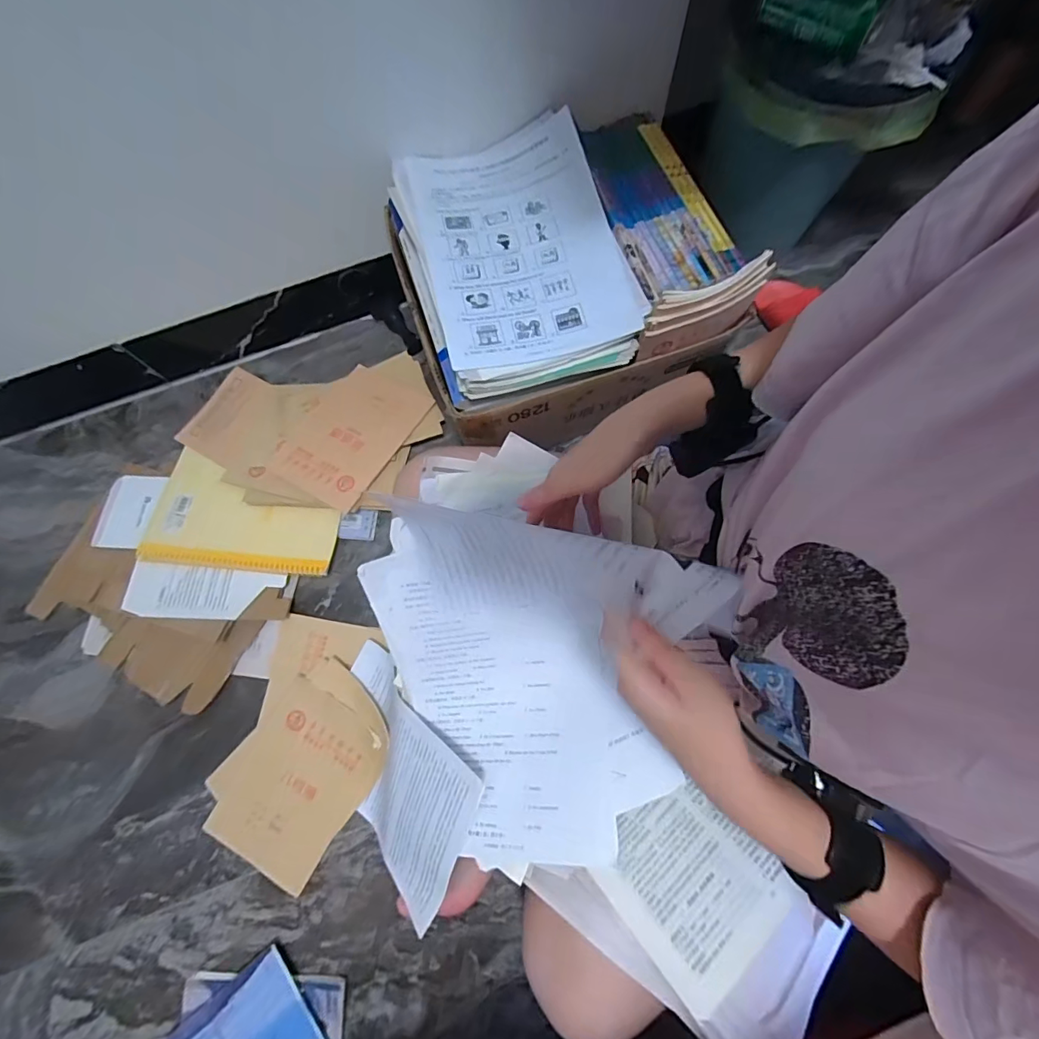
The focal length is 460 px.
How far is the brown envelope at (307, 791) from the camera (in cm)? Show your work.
Opposite edges: (360, 682), (236, 855)
Real size ≈ 26.4 cm
Size in pixels = √((360 - 236)² + (855 - 682)²) = 213 px
Depth = focal length · real size / size in pixels = 460 · 26.4 / 213 = 57.0 cm
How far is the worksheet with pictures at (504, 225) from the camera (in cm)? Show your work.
Opposite edges: (489, 146), (560, 359)
Real size ≈ 25.4 cm
Size in pixels = √((560 - 489)² + (359 - 146)²) = 225 px
Depth = focal length · real size / size in pixels = 460 · 25.4 / 225 = 51.9 cm
